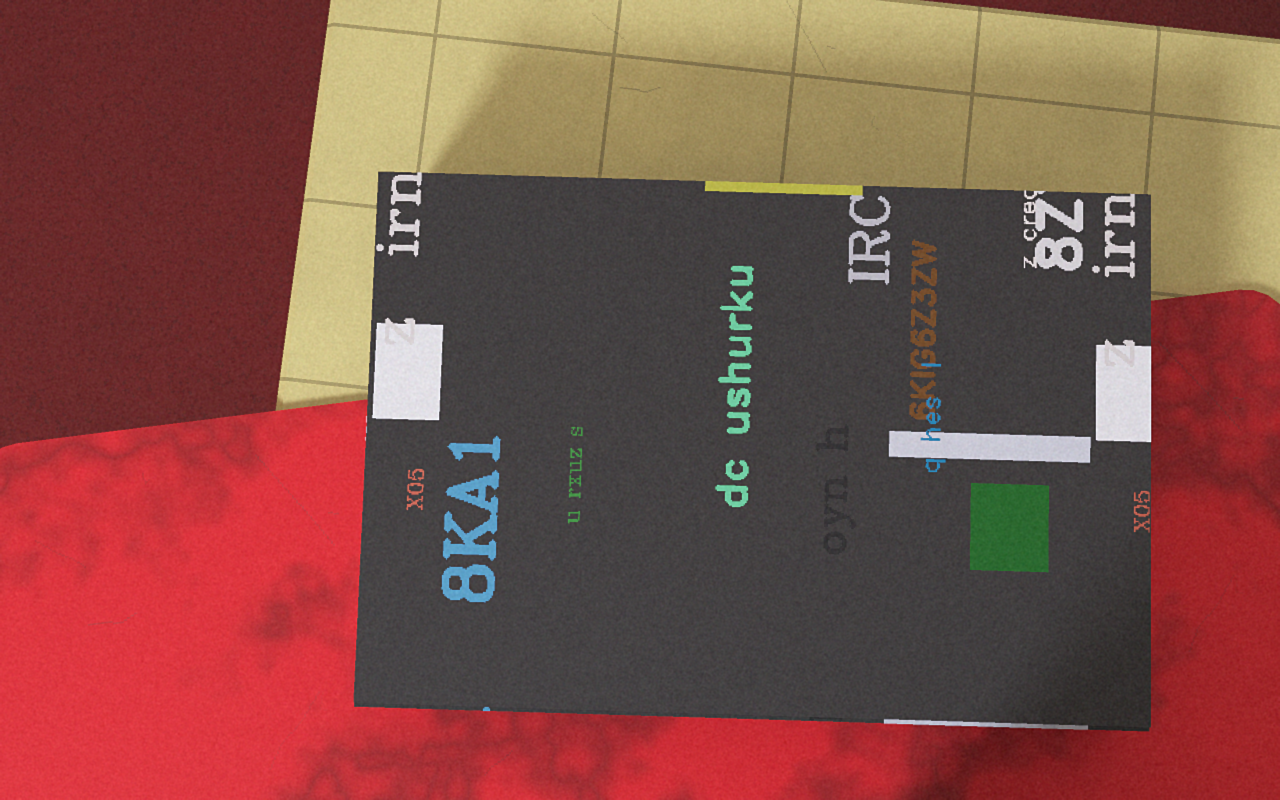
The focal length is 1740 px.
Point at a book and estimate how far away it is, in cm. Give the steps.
Position in the image: (758, 452)
Endpoints: (366, 438), (1150, 463)
Apparent size = sqrt((1150 - 366)**2 + (463 - 438)**2) = 784 px
Physical size ~ 18.3 cm
Depth = focal length * physical size / apparent size = 1740 * 18.3 / 784 = 40.6 cm
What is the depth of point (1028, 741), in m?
0.432
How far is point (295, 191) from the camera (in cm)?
115.9
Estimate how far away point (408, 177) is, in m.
0.413
